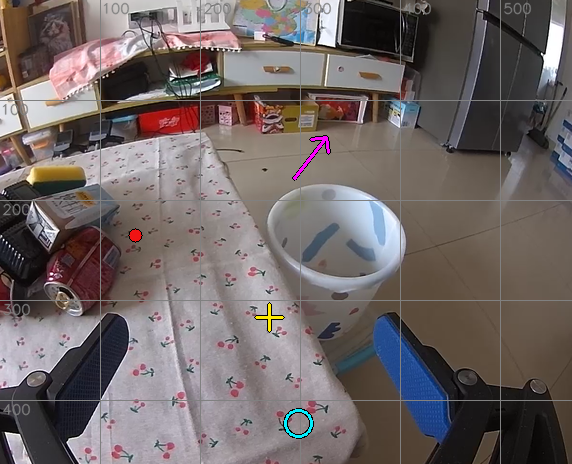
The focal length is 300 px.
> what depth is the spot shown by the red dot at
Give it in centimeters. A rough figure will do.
32
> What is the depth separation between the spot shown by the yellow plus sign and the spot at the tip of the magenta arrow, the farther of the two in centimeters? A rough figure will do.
105
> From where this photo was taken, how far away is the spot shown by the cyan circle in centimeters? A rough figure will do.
19
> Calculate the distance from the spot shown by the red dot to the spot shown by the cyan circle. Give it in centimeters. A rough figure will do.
27
